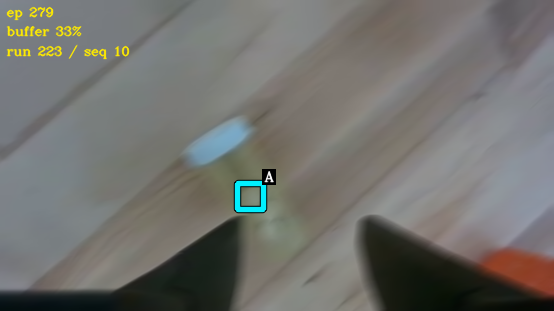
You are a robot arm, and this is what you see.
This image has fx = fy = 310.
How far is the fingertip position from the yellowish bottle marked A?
I'd put it at 4.4 cm.

